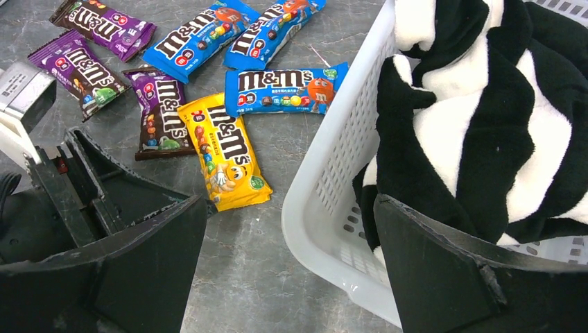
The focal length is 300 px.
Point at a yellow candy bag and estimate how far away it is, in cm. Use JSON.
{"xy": [238, 187], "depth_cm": 28.5}
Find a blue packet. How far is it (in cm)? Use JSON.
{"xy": [191, 44], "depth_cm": 33.2}
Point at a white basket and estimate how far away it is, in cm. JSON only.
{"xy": [321, 216], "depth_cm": 24.1}
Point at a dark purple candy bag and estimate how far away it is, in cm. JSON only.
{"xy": [117, 31], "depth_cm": 35.6}
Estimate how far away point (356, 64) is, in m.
0.225
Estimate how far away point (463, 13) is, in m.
0.245
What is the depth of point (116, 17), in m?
0.362
